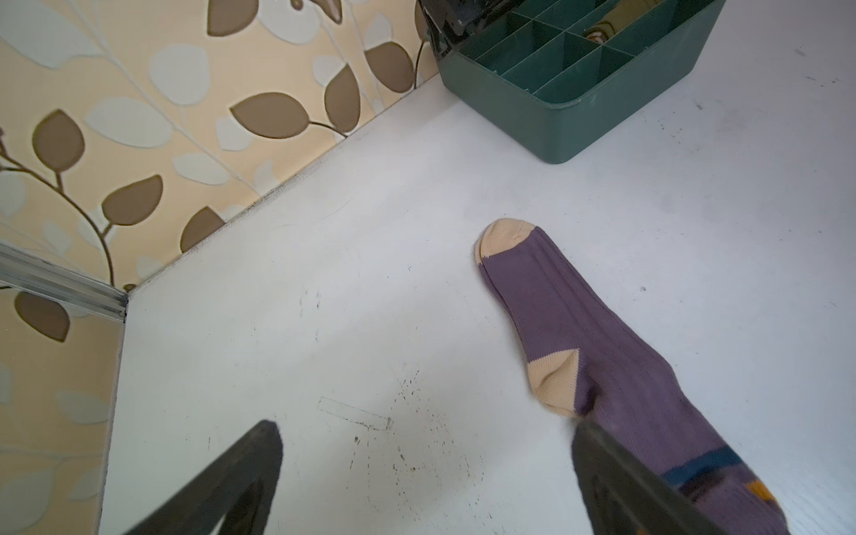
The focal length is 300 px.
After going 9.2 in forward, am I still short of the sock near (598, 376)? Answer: no
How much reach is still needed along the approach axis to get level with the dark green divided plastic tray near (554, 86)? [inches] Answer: 13.2 in
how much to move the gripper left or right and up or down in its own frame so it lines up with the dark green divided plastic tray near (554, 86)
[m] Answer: 0.152 m right and 0.108 m up
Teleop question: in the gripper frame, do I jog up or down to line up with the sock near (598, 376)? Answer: down
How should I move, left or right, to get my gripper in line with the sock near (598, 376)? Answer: right
